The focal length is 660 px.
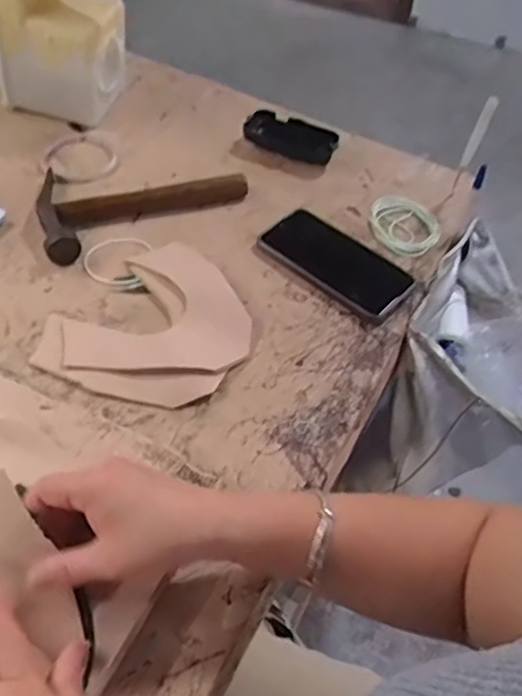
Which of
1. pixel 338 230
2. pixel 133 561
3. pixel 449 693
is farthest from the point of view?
pixel 338 230

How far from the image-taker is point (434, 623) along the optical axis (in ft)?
1.406

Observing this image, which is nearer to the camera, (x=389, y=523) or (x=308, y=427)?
(x=389, y=523)

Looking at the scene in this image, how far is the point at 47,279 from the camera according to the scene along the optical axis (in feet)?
2.071

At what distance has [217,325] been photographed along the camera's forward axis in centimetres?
60.3

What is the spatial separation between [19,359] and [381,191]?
43.9 centimetres

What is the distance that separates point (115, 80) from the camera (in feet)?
2.593

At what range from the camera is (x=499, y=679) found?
28.5 centimetres

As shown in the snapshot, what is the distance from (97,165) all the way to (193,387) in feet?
1.070

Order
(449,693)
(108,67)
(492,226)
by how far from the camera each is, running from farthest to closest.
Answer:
(492,226) → (108,67) → (449,693)

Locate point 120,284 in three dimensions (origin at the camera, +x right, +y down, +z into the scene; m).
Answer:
(-0.134, -0.061, 0.628)

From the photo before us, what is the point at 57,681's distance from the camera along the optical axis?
37.9cm

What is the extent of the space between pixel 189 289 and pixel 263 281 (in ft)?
0.250

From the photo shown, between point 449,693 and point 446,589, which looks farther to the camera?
point 446,589

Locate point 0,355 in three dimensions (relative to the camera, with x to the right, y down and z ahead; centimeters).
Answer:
(-22.7, 0.7, 57.3)

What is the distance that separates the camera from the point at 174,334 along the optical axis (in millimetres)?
595

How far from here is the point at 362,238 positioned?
693mm

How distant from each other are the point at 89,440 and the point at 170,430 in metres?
0.066

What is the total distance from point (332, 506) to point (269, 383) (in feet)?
0.541

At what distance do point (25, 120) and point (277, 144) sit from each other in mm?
301

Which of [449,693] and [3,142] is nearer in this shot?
[449,693]

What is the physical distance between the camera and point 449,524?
425 mm

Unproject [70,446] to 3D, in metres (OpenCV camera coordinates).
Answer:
(-0.143, 0.074, 0.495)
